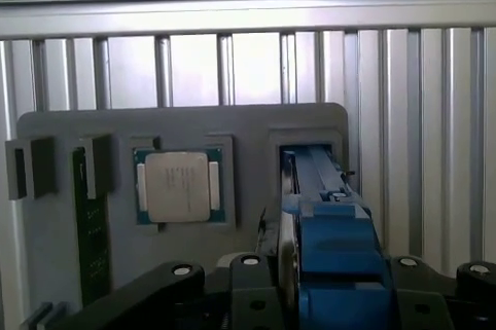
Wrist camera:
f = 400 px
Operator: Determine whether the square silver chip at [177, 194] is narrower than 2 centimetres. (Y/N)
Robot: N.
